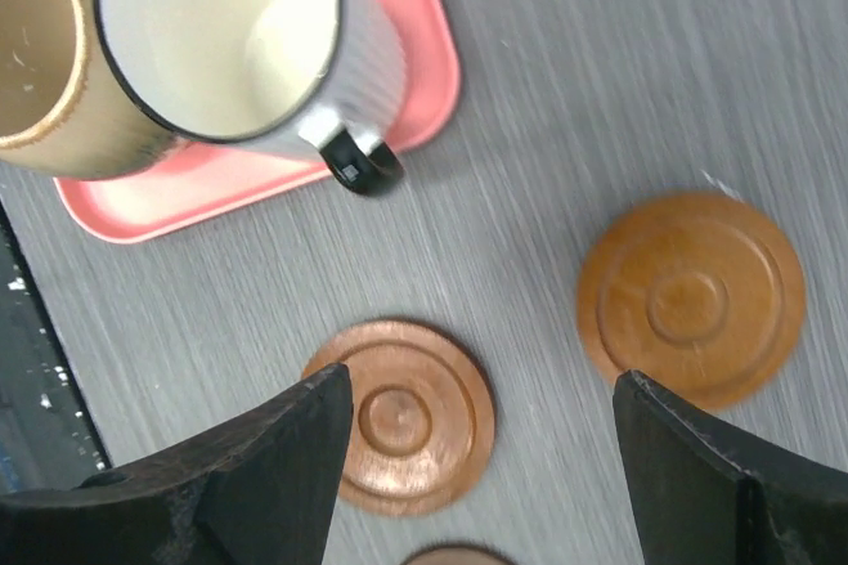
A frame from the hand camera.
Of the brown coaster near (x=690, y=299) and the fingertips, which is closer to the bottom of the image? the fingertips
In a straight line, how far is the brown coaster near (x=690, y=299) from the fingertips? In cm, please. 16.3 centimeters
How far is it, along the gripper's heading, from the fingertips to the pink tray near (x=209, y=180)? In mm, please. 159 millimeters
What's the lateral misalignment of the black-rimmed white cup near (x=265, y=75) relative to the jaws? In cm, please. left 11.1 centimeters
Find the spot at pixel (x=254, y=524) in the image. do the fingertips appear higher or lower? higher
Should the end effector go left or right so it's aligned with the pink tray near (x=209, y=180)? left
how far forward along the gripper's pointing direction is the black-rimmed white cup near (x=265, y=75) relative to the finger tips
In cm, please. 19.0 centimeters
